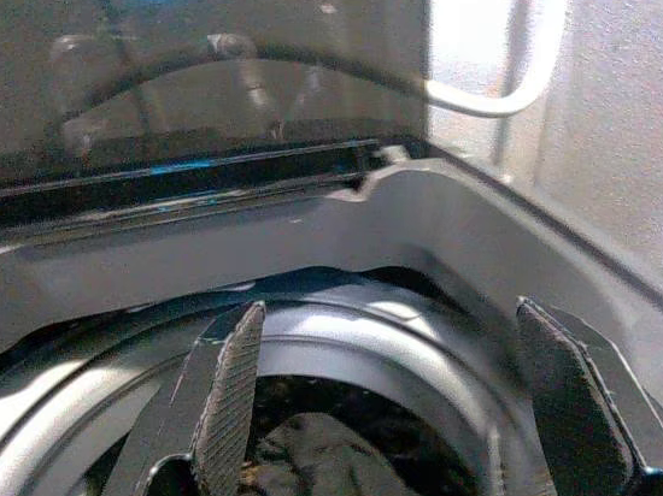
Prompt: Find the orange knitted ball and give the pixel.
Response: can't see any orange knitted ball

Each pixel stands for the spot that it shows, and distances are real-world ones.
Prompt: Can you estimate how far pixel x=585, y=188 is from pixel x=247, y=55?
Response: about 57.9 cm

Prompt: Find the drum. Give the pixel, then the depth in cm.
Response: x=336, y=446, 44.0 cm

